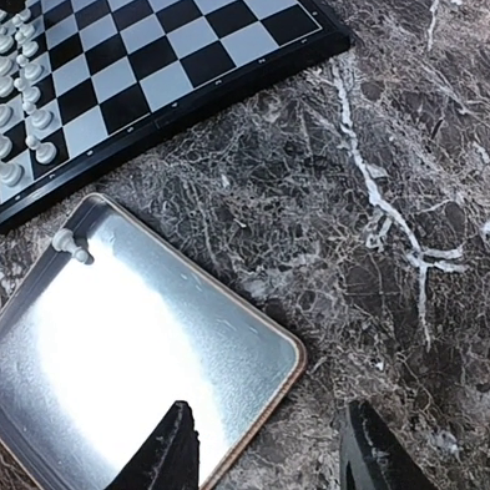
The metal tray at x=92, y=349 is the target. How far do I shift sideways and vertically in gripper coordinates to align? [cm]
10.4 left / 8.8 down
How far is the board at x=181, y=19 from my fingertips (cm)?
28.8
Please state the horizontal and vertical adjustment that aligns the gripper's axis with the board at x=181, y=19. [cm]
6.7 left / 8.5 up
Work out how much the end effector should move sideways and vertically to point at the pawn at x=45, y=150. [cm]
15.5 left / 0.6 up
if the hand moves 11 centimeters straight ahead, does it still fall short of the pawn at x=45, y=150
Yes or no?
yes
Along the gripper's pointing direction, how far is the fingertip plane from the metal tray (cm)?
10.6
